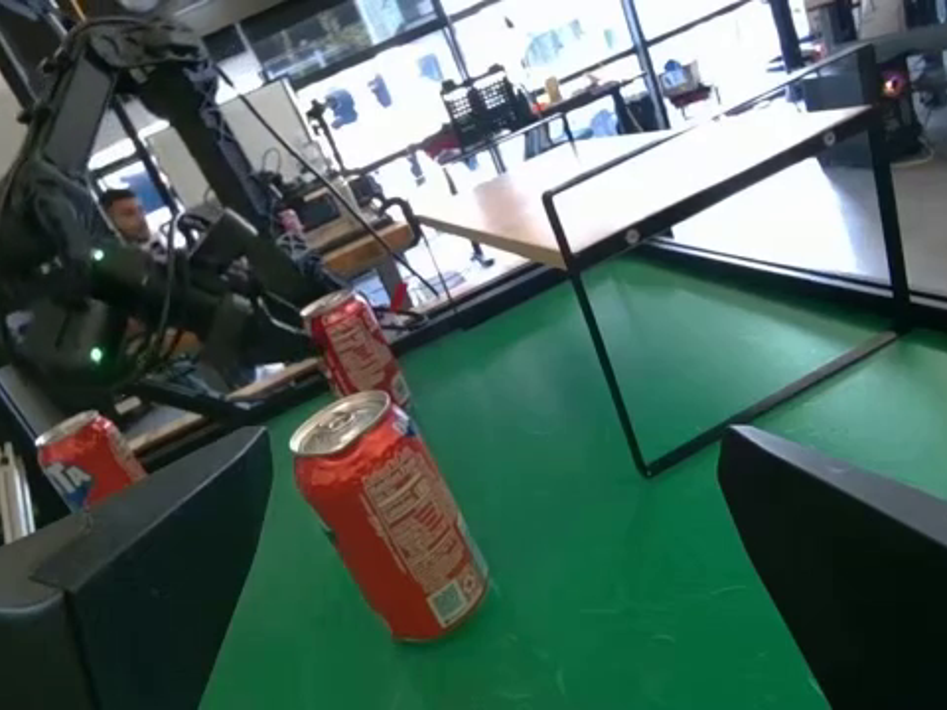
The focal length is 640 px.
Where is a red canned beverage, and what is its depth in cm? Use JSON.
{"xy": [371, 486], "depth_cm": 30.3}
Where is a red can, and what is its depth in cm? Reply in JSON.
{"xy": [91, 466], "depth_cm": 46.7}
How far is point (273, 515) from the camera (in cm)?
54.0
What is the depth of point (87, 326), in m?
0.47
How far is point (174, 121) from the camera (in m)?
0.63
